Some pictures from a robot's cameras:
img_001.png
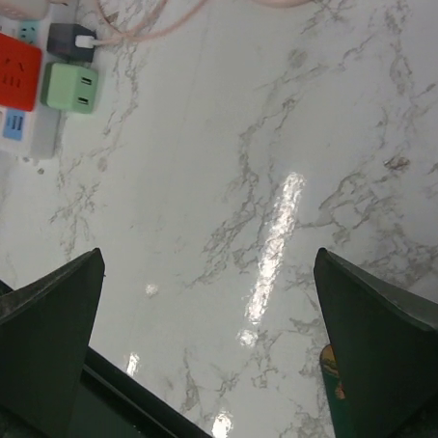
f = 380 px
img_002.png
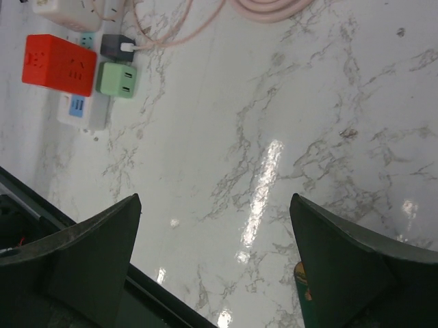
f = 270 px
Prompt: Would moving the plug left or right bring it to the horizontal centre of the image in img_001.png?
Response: right

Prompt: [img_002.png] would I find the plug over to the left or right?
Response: left

